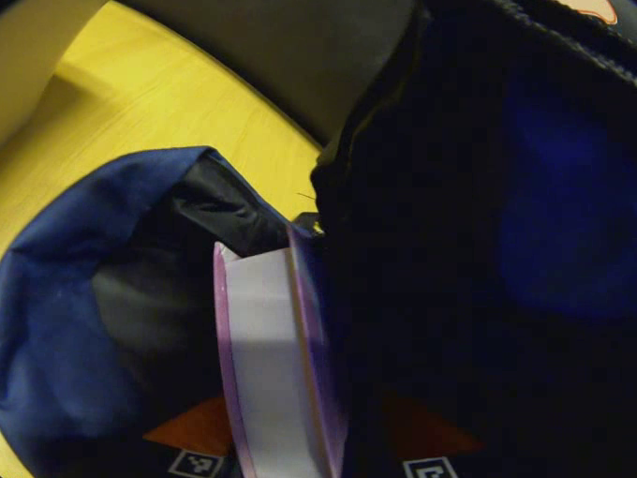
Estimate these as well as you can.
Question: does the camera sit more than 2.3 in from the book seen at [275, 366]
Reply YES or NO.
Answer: YES

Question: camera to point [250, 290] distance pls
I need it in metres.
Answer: Approximately 0.087 m.

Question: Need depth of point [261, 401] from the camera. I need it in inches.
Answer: Around 2.8 in.

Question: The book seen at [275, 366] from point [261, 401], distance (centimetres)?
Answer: Somewhere around 1.3 cm.

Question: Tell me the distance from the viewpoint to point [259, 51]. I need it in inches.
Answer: Looks like 12.3 in.

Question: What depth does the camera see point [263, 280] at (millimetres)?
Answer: Looks like 88 mm.

